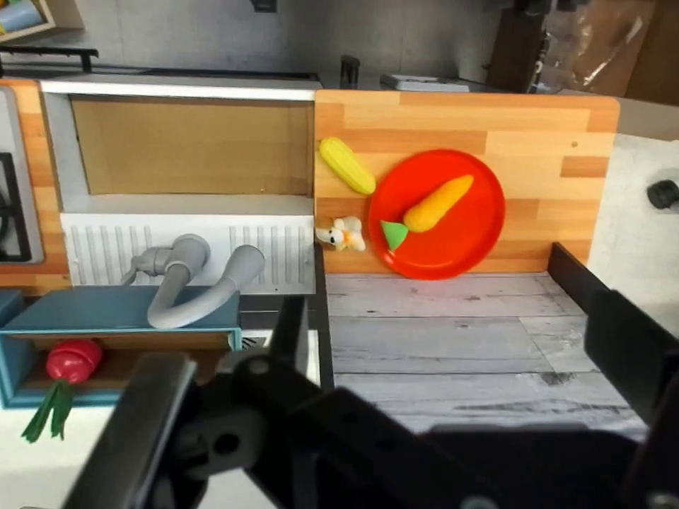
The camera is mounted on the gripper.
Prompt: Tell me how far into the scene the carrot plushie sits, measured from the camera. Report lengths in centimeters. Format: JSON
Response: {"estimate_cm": 68.0}

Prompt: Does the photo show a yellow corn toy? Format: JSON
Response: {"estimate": true}

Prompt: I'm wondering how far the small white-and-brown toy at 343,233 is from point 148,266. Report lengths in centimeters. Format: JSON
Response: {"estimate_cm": 25.7}

